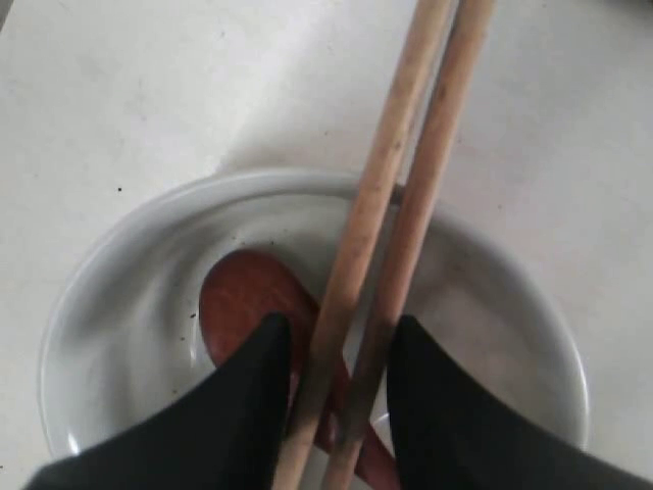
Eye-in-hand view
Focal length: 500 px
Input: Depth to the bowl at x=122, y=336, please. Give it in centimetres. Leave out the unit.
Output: 14.7
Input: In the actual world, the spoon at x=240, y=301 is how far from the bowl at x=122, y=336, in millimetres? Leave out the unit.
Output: 36
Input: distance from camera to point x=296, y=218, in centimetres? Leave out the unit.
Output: 15.9
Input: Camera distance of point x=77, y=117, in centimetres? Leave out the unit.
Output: 15.9
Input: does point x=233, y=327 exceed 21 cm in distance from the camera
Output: No.
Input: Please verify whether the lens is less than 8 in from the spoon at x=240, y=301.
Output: Yes.
